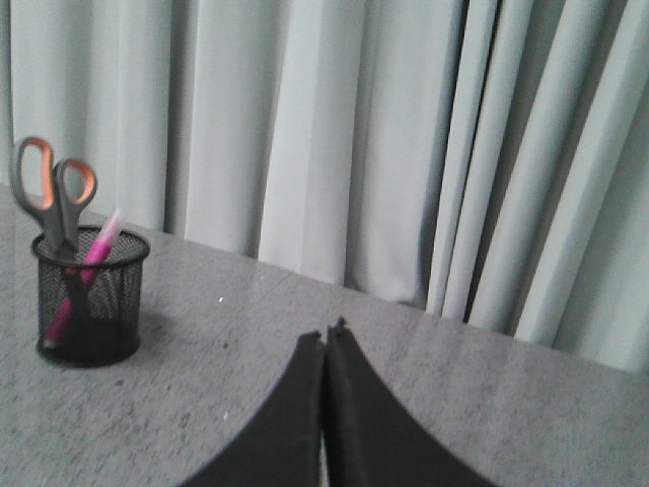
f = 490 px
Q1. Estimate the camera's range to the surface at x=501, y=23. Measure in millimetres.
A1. I'd estimate 545 mm.

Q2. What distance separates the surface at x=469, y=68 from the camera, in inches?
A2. About 22.2 in from the camera.

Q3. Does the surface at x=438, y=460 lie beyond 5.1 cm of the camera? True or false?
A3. true

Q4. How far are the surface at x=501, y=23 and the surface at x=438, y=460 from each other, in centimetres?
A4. My estimate is 57.1 cm.

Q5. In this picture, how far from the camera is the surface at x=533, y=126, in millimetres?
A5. Approximately 569 mm.

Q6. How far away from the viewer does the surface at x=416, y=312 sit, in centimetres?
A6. It's roughly 63.0 cm from the lens.

